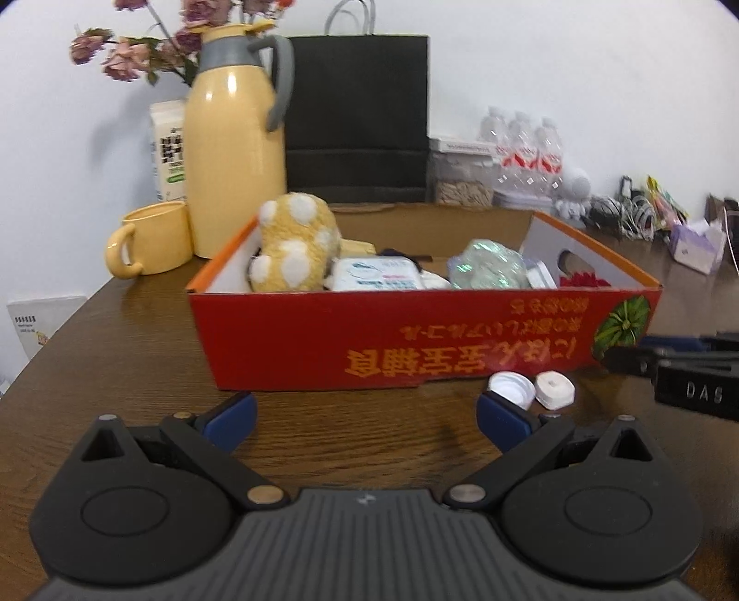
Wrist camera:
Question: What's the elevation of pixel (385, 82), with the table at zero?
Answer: 23.9 cm

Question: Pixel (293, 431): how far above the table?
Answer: 0.0 cm

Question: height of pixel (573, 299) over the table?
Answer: 6.4 cm

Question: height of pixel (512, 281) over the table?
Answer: 5.6 cm

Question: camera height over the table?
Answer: 14.8 cm

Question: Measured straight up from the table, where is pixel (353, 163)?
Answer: 10.3 cm

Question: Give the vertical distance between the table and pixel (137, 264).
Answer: 2.0 cm

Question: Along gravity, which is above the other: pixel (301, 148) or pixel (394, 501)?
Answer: Pixel (301, 148)

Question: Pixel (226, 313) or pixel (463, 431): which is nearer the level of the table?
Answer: Pixel (463, 431)

